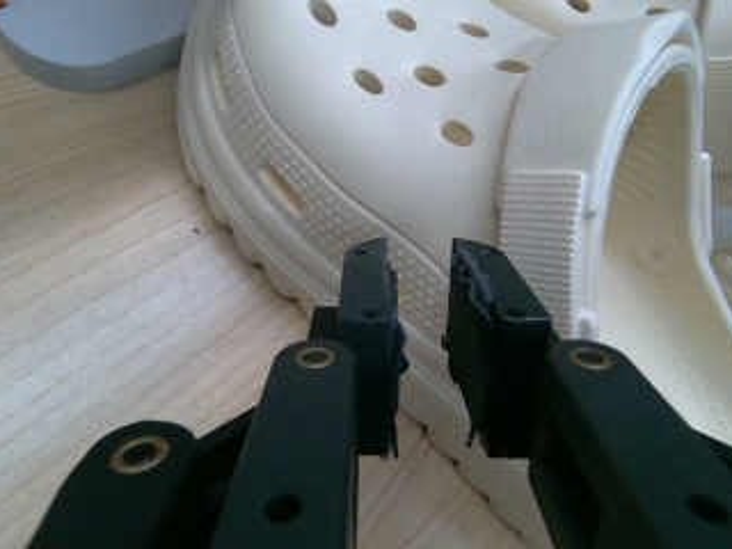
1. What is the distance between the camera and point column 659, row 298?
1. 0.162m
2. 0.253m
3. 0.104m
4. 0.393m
1
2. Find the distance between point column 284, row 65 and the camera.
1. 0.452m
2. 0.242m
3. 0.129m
3
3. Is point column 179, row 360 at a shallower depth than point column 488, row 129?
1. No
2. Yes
1
